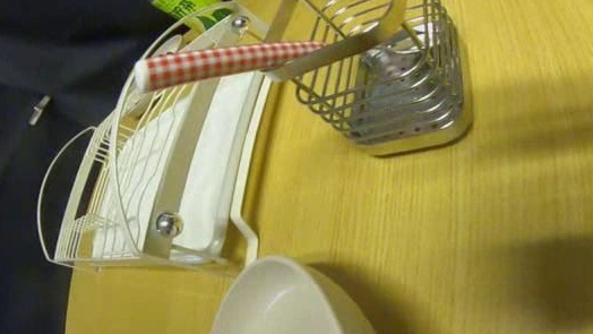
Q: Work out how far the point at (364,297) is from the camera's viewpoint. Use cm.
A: About 18.6 centimeters.
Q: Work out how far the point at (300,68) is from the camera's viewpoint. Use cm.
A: About 15.7 centimeters.
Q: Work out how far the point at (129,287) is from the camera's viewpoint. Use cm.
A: About 41.7 centimeters.
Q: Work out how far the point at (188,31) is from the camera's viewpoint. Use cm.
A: About 82.6 centimeters.
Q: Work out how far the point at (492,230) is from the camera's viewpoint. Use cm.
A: About 15.3 centimeters.
